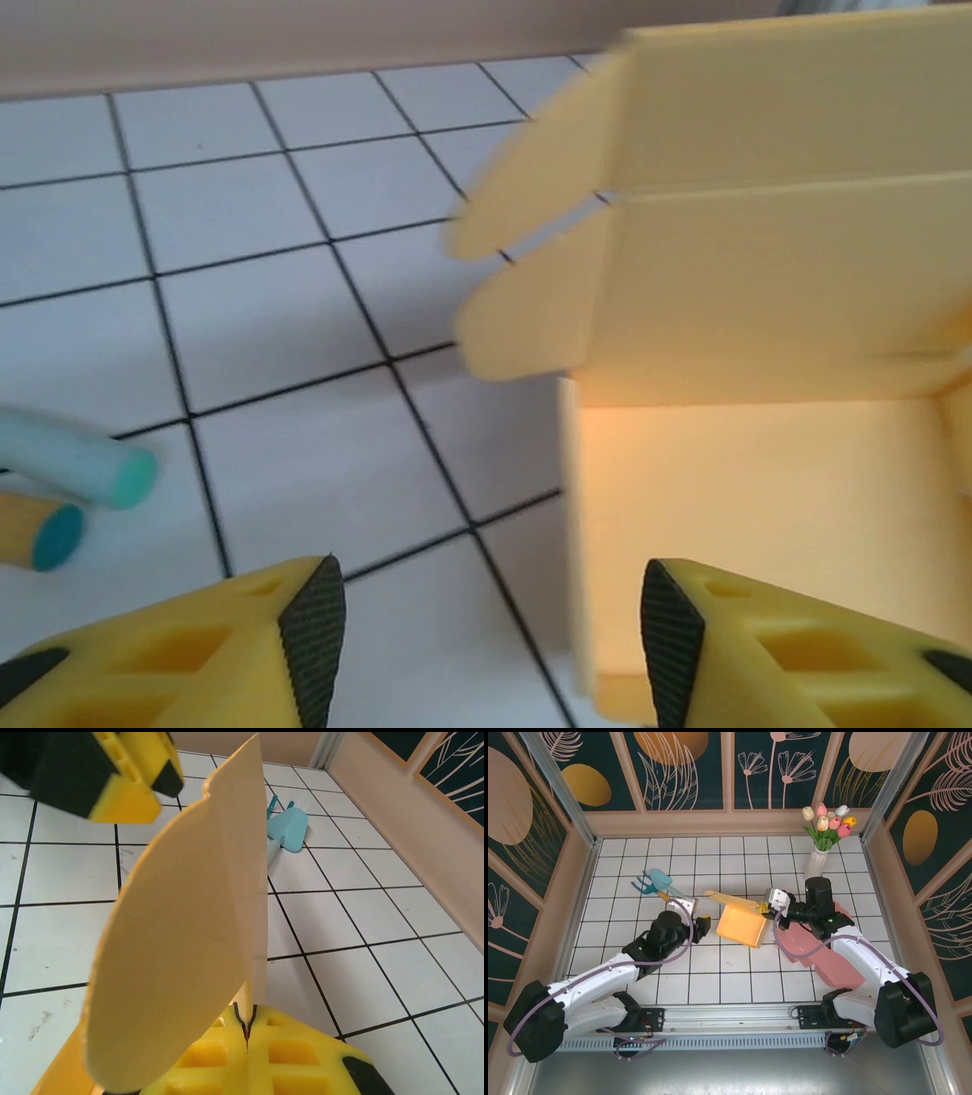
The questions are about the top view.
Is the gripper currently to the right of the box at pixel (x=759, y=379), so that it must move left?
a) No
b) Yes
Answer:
a
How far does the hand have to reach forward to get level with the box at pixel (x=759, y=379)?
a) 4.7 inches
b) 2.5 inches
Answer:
a
